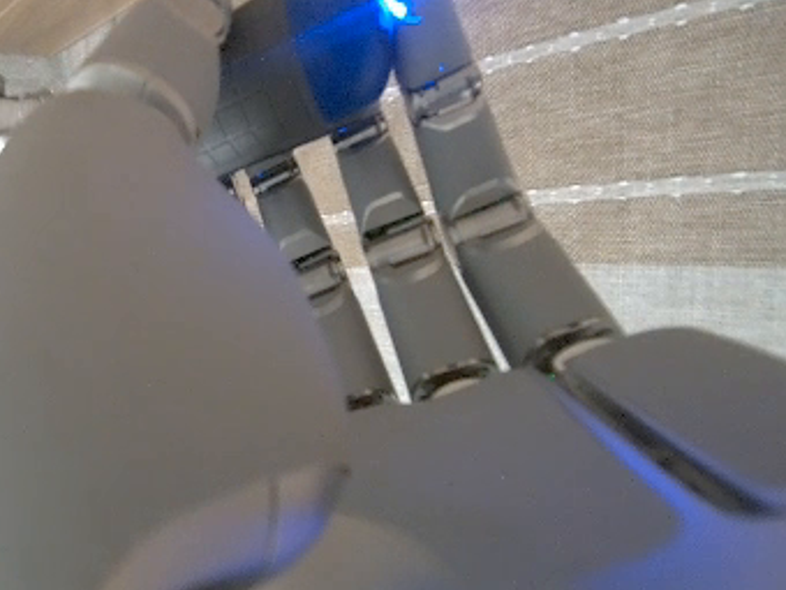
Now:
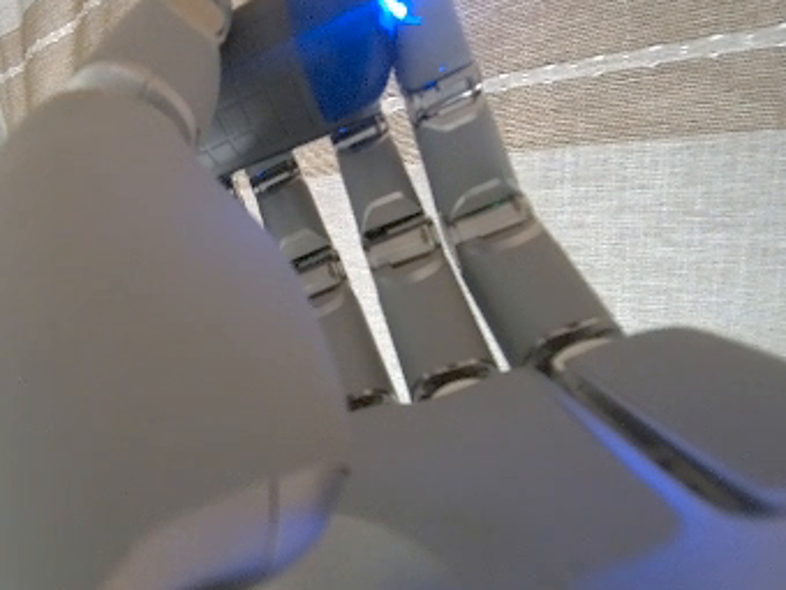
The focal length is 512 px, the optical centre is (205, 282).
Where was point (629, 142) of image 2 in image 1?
[777, 267]
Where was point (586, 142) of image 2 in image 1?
[721, 262]
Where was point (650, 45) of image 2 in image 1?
out of view
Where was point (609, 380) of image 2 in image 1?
on the gripper
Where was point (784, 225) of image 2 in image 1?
out of view
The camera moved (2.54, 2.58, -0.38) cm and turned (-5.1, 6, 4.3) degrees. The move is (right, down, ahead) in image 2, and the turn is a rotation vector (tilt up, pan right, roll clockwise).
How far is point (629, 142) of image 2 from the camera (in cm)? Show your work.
Same point in image 1: (777, 267)
Lens distortion: small, but non-square pixels can throw off triangulation
Depth ≈ 36.2 cm
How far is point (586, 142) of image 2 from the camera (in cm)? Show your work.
Same point in image 1: (721, 262)
Lens distortion: small, but non-square pixels can throw off triangulation
Depth ≈ 37.9 cm
